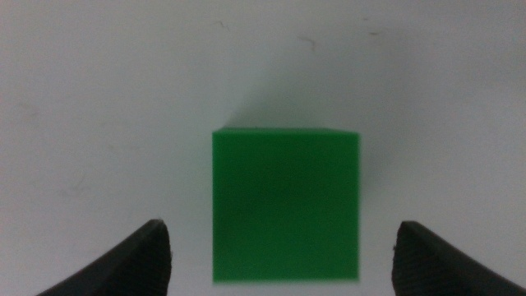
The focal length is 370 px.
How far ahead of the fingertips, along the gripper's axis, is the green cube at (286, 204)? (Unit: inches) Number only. 0.8
